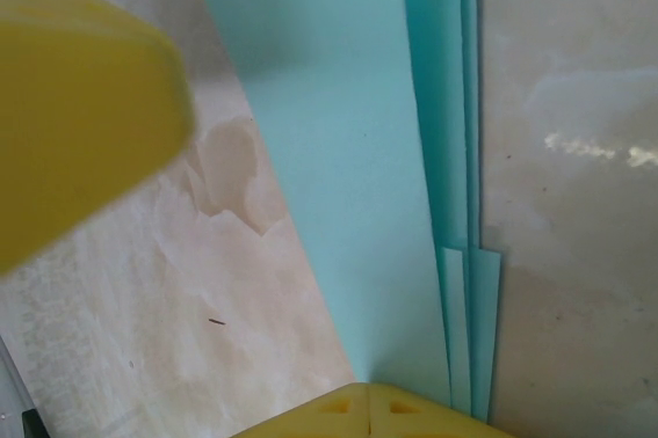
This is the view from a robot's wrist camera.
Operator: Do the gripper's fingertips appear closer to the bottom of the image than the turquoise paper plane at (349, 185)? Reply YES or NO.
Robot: YES
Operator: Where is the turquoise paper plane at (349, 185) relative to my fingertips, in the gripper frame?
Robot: 5 millimeters to the left, 43 millimeters up, 13 millimeters forward
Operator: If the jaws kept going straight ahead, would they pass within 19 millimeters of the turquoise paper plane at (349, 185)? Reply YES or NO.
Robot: NO
